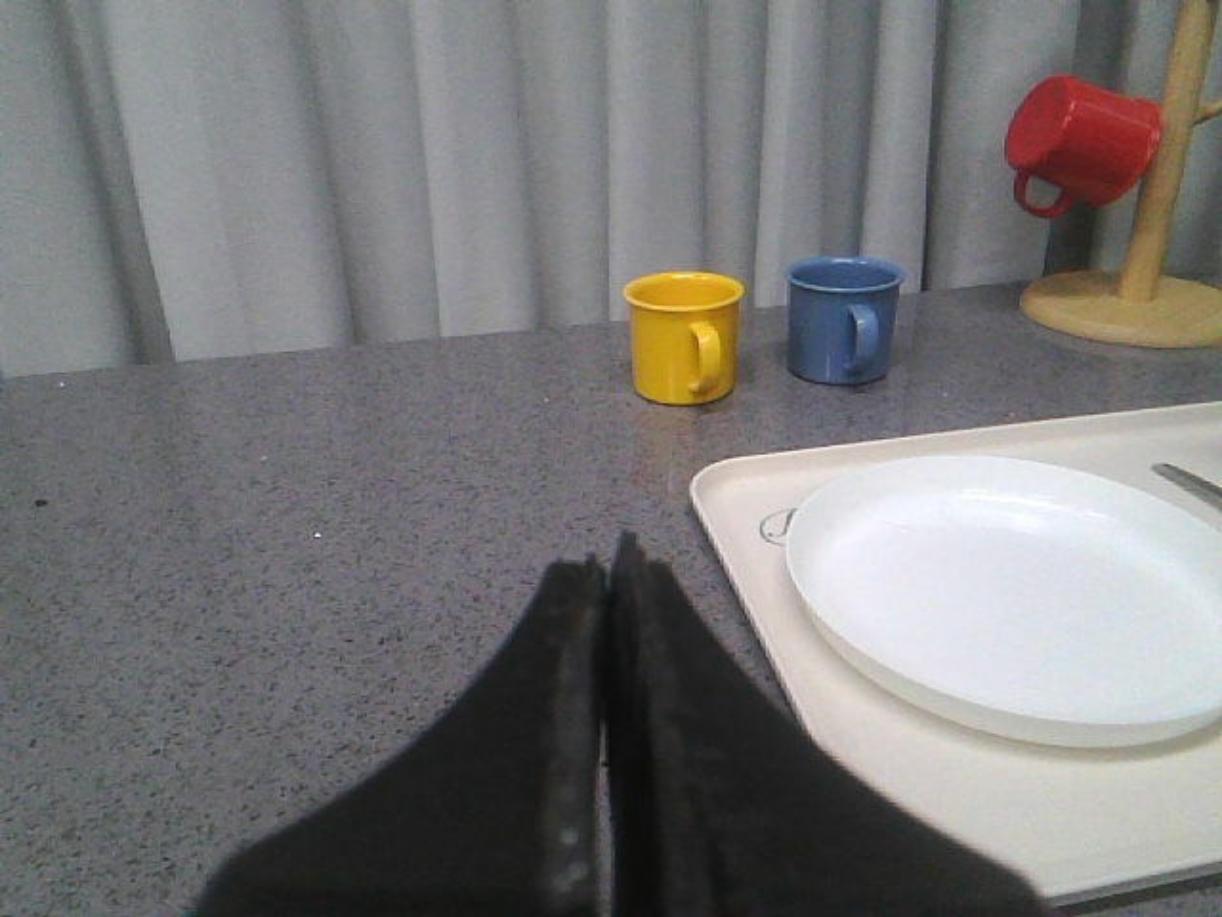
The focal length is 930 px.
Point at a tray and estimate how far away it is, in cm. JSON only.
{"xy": [1093, 822], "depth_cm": 29.0}
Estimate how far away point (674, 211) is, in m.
0.734
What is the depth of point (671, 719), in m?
0.076
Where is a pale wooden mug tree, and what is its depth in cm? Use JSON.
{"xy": [1142, 306], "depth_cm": 69.4}
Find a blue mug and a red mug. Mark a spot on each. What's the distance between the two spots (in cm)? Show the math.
Blue mug: pixel (842, 297), depth: about 58.2 cm
Red mug: pixel (1083, 138), depth: about 61.6 cm
Offset across the image: about 19.6 cm
Depth offset = 61.6 - 58.2 = 3.4 cm
Straight-line distance = sqrt(offset across the image^2 + depth offset^2) = sqrt(19.6^2 + 3.4^2) = 19.9 cm
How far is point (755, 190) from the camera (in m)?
0.744
